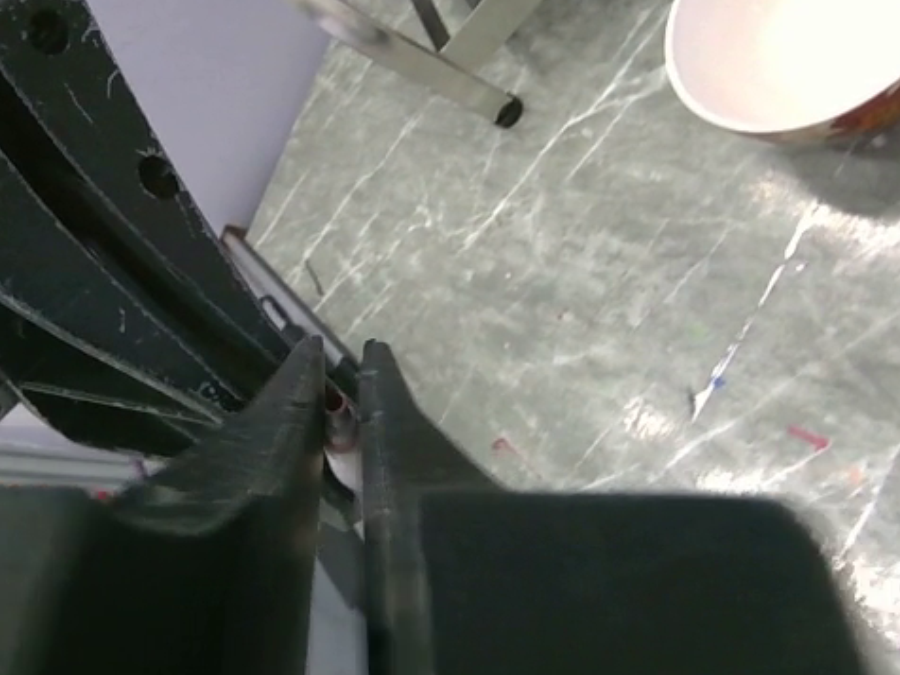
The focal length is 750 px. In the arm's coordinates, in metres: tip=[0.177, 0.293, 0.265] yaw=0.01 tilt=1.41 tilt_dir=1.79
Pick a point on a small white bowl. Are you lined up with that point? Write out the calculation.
Small white bowl: at (815, 21)
Where the gripper would land if it went straight down: (869, 481)
Offset right in the picture: about 0.037 m (measured parallel to the ground, though from here the point appears left of the landing spot)
Offset up in the picture: about 0.194 m
Picture right, in the arm's axes = (cos(yaw), sin(yaw)) = (cos(0.01), sin(0.01)) = (1.000, 0.010)
Picture up, in the arm's axes = (-sin(yaw), cos(yaw)) = (-0.010, 1.000)
Move = offset right * picture right + offset up * picture up = 0.037 * (1.000, 0.010) + 0.194 * (-0.010, 1.000) = (0.035, 0.194) m
New position = tip + move = (0.177, 0.293) + (0.035, 0.194) = (0.212, 0.487) m
Length of the move = sqrt(0.035^2 + 0.194^2) = 0.197 m
Lined up (within 0.02 m)? 0.197 >= 0.02, so no
